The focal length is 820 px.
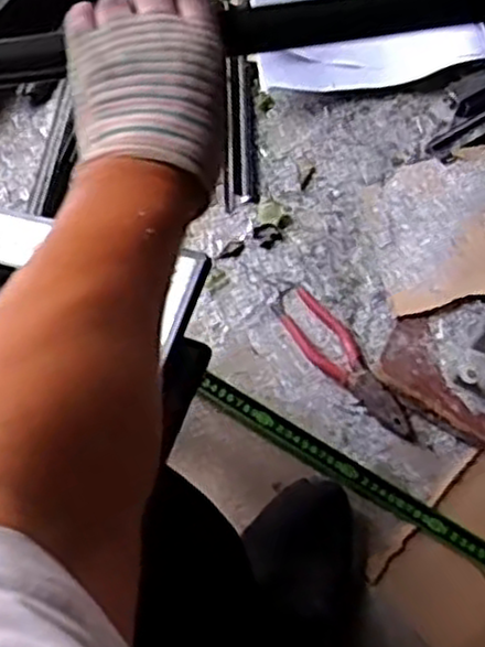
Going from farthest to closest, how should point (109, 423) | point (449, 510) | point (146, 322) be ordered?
point (449, 510) → point (146, 322) → point (109, 423)

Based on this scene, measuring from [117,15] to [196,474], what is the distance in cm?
50.1

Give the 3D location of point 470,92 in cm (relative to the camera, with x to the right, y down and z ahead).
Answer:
(26.9, -27.3, 95.0)

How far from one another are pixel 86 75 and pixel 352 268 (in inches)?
19.85

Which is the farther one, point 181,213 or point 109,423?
point 181,213

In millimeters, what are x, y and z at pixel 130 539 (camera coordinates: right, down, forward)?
(-42, 82, 317)

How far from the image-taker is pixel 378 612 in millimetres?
791

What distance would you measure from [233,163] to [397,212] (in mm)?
198

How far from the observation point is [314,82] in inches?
38.39

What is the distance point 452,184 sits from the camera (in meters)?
0.915

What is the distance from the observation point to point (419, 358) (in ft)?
2.768

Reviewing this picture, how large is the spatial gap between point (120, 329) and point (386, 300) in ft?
1.895

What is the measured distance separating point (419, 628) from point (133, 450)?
55.9 cm

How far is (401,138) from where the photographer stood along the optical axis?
959 millimetres

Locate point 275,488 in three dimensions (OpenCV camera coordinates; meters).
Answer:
(0.033, 0.168, 0.845)

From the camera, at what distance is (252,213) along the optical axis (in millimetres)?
929

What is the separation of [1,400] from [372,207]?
70.6 centimetres

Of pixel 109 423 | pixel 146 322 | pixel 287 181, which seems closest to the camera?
pixel 109 423

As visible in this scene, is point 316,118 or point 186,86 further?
point 316,118

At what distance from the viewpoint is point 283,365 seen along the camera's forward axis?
881 mm

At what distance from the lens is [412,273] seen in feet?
2.867

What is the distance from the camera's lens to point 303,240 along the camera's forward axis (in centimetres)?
92.1

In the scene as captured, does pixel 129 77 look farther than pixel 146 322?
Yes
